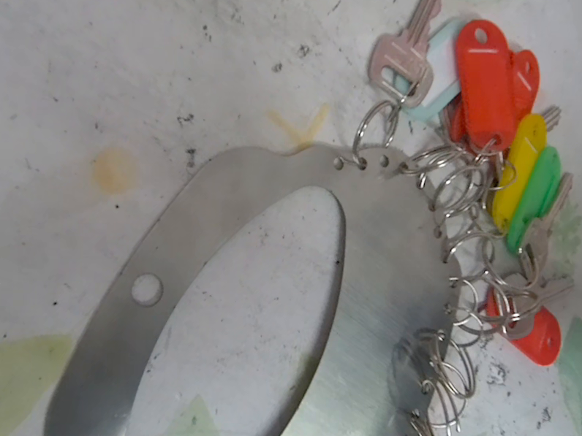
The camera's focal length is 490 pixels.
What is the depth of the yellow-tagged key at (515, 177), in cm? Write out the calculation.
Actual size ≈ 4.8 cm
Endpoints: (497, 228), (539, 115)
Apparent size = √((539 - 497)² + (228 - 115)²) = 121 px
Depth = focal length × actual size / apparent size = 490 × 4.8 / 121 = 19.4 cm
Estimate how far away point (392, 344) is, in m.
0.184
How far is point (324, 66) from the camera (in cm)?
17.2
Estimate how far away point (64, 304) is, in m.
0.136
